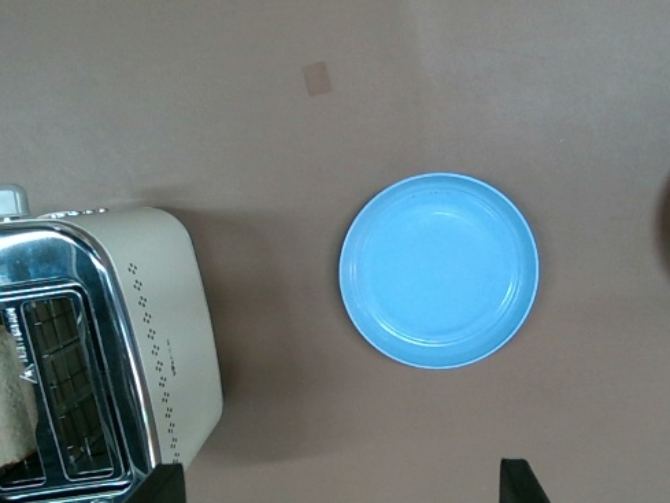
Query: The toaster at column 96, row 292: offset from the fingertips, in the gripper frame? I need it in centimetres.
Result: left: 18.9 cm; up: 2.8 cm; forward: 21.0 cm
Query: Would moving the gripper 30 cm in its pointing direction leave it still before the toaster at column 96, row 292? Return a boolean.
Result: false
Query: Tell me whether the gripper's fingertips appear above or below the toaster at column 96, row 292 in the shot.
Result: below
